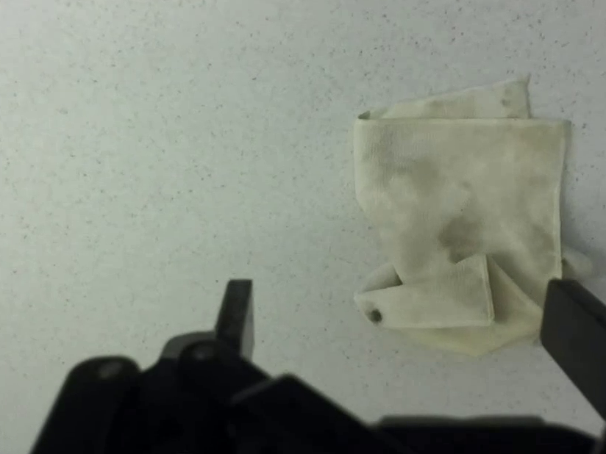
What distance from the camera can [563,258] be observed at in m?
0.431

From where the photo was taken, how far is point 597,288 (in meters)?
0.443

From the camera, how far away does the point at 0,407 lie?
52.7cm

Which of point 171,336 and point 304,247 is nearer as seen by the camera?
point 304,247

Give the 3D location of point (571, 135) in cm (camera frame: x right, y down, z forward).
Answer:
(19.7, -6.7, 40.2)

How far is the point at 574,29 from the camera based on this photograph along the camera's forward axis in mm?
378

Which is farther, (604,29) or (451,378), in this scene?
(451,378)

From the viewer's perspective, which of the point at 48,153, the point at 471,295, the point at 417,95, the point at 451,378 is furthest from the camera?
the point at 451,378

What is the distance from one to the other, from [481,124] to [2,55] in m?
0.365

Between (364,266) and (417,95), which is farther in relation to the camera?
(364,266)

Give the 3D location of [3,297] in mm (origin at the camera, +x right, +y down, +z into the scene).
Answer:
(-272, 64, 483)

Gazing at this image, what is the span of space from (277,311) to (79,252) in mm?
179

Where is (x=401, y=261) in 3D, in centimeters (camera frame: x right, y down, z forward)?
(7.9, 2.8, 43.6)

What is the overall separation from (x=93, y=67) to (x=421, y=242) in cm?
28.8

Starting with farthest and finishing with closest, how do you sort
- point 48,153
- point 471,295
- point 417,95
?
1. point 48,153
2. point 417,95
3. point 471,295

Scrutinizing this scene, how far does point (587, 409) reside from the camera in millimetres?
486

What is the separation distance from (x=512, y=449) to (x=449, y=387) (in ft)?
1.388

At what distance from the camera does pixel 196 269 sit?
0.462 meters

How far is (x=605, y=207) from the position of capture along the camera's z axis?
41.9cm

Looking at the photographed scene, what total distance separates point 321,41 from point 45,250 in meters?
0.291

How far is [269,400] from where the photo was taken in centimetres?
9.3

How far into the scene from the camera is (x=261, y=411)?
0.295 feet

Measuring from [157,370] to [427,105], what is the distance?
33.1cm
